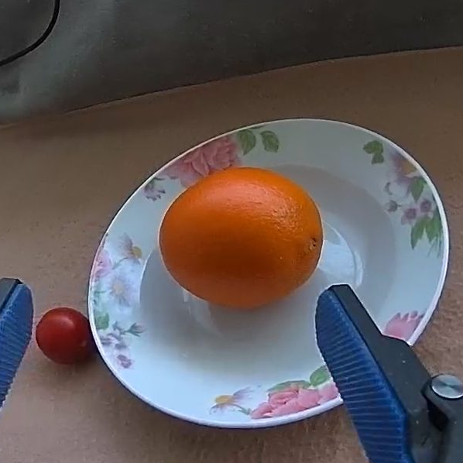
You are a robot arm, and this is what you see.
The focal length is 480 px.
the orange at (241, 237) depth ... 19.3 cm
gripper opening for the orange at (241, 237) ... 7.2 cm
direct distance the floral plate at (203, 362)–the red tomato at (65, 338) ... 7.7 cm
